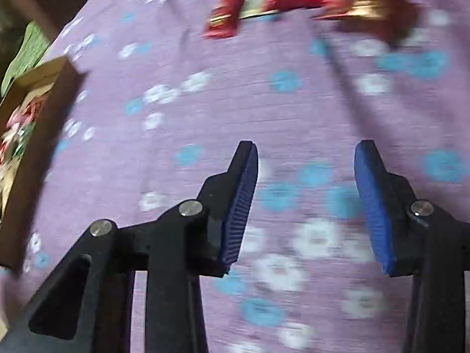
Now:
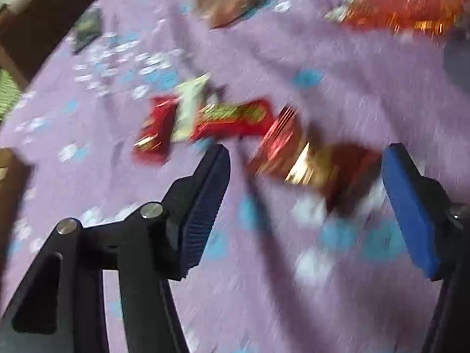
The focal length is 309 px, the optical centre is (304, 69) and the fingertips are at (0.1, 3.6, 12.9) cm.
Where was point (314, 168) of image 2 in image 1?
[374, 9]
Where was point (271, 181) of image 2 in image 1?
[334, 33]
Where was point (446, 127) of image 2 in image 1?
out of view
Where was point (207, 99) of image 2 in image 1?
out of view
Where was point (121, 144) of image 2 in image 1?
[189, 30]
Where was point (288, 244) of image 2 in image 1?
[353, 68]
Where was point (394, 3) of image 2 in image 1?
out of view
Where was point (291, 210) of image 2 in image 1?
[352, 48]
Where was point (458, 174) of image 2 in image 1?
out of view
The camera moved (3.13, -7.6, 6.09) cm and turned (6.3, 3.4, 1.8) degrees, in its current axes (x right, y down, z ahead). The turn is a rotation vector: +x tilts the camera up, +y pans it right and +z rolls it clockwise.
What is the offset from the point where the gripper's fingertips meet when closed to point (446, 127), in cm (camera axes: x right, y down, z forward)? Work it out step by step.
Same point in image 1: out of view, so can't triangulate
Depth ~ 17.9 cm
Right of the camera ~ 9.0 cm
Down from the camera ~ 3.7 cm
Offset = (right, down, depth) - fingertips = (9.0, 3.7, 17.9) - (0.1, 3.6, 12.9) = (8.9, 0.1, 5.0) cm
If I closed now, would that point be between the fingertips? no
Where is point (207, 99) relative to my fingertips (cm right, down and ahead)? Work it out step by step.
Same point in image 1: out of view, so can't triangulate
Depth ~ 25.4 cm
Right of the camera ~ -8.3 cm
Down from the camera ~ 2.6 cm
Offset = (right, down, depth) - fingertips = (-8.3, 2.6, 25.4) - (0.1, 3.6, 12.9) = (-8.4, -1.0, 12.5) cm
If I closed now, would that point be between the fingertips? no
